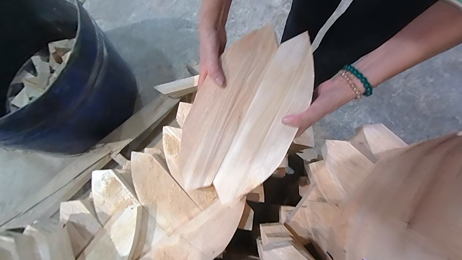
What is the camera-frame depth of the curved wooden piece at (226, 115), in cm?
39.7
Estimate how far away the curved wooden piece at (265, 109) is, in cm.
38.7
